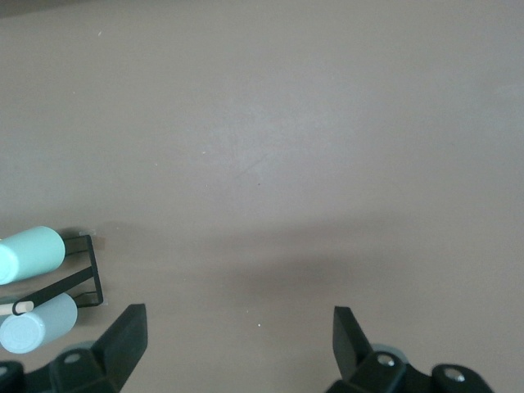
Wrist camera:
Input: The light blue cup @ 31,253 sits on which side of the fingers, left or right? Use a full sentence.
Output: Aligning the TCP with the light blue cup @ 31,253 requires a shift to the left.
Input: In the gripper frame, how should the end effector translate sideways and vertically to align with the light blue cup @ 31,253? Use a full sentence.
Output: The in-plane displacement from the gripper axis to the light blue cup @ 31,253 amounts to 12.5 inches to the left and 2.0 inches down.
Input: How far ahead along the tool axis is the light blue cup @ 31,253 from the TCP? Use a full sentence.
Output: Measured along the approach axis, the fingertips are short of the light blue cup @ 31,253 by 11.1 inches.
